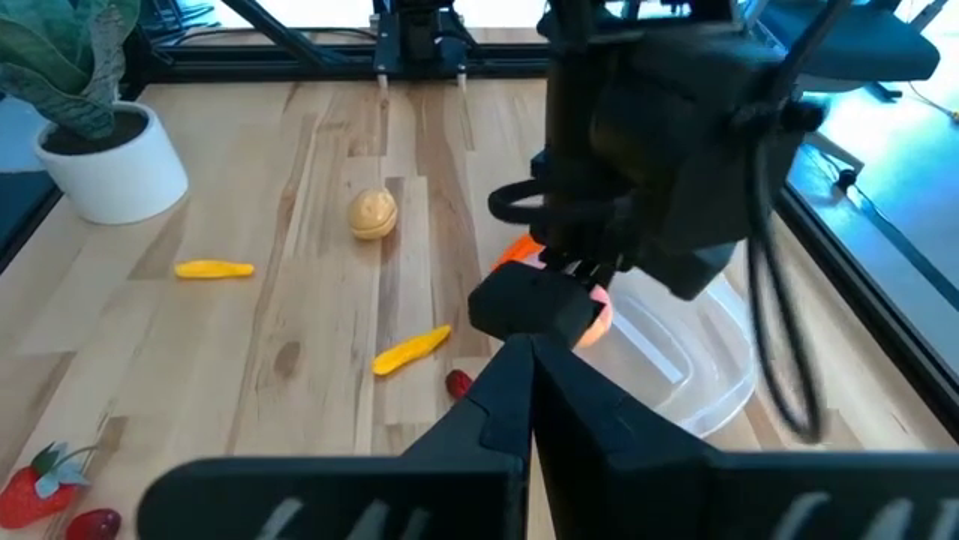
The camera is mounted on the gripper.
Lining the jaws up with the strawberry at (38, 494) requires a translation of 265 mm to the left and 157 mm down.
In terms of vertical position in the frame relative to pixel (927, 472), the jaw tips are further up.
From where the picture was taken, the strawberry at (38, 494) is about 274 mm away.
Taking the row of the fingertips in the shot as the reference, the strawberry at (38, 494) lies below it.
